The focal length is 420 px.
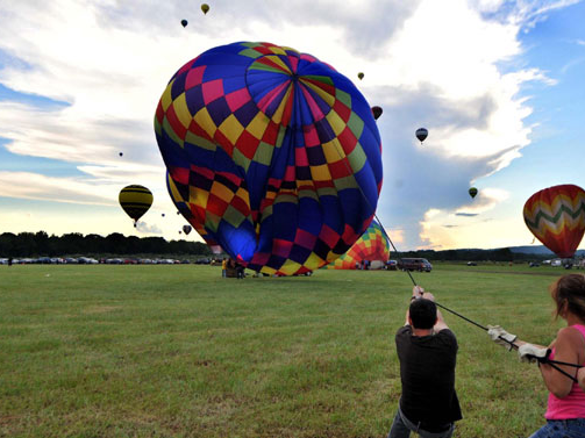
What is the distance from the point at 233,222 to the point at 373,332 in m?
9.02

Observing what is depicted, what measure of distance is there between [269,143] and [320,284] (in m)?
9.28

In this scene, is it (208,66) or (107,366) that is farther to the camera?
(208,66)

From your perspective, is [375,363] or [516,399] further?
[375,363]

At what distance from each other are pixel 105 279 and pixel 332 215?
15.4m

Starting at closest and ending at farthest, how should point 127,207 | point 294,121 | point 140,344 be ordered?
point 140,344 → point 294,121 → point 127,207

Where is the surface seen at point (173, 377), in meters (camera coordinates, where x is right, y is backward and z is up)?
(-1.63, -5.77, -2.17)

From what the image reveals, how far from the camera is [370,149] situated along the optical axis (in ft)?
47.0

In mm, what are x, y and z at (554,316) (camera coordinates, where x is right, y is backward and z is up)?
(1580, -2468, -589)

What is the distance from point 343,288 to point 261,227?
4.97m

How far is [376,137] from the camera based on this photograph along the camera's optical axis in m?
14.8

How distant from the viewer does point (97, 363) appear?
21.2ft

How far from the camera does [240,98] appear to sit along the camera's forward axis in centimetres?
1321

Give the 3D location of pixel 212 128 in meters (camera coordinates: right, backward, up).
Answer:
(-2.58, -13.52, 2.93)

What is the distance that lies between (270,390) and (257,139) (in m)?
9.46

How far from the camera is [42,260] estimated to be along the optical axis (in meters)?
76.9

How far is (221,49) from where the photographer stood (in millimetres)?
14483

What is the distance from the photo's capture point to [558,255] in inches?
1282

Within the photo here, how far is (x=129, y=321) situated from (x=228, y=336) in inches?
123

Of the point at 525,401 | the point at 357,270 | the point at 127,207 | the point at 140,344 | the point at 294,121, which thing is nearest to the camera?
the point at 525,401

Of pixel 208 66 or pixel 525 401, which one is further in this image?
pixel 208 66

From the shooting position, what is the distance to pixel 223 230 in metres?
16.7

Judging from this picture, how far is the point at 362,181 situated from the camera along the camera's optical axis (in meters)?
14.0
